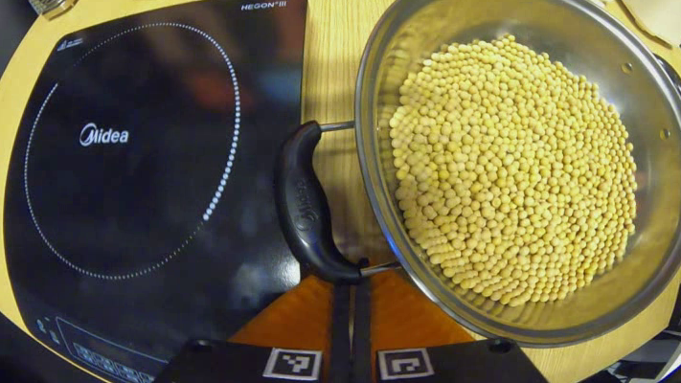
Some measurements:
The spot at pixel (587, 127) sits 17.1 cm from the camera.
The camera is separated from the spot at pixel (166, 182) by 14.3 cm.
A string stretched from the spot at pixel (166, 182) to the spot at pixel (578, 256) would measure 25.6 cm.
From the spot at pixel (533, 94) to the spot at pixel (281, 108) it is 17.2 cm.
